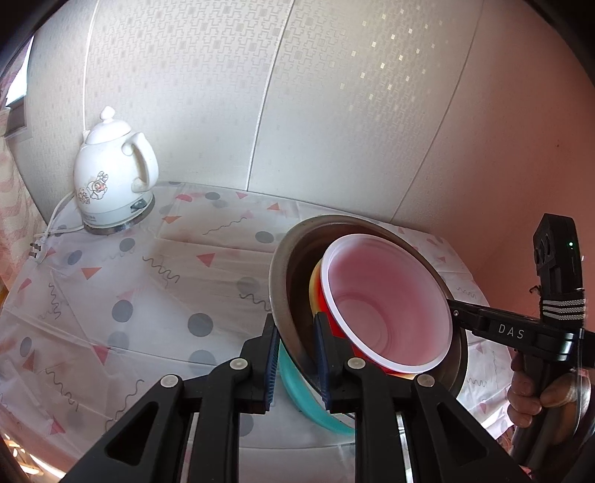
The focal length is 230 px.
The spot at pixel <433, 100> and the spot at pixel <162, 368>: which is further from the camera? Answer in a sentence.
I think the spot at pixel <433, 100>.

Please tell me the depth of the spot at pixel <289, 344> as seen from the camera. Tell me briefly.
Roughly 0.106 meters from the viewpoint.

Between the spot at pixel <204, 345> and the spot at pixel <347, 129>, which is further from where the shot was taken? Tell me briefly.
Farther: the spot at pixel <347, 129>

Which has the lower depth value, the spot at pixel <471, 231> or the spot at pixel <132, 193>? Tell me briefly.
The spot at pixel <132, 193>, I think.

What's the 3D distance the spot at pixel <347, 129> to the spot at pixel <132, 193>? Answer in a sentence.
The distance is about 0.413 meters.

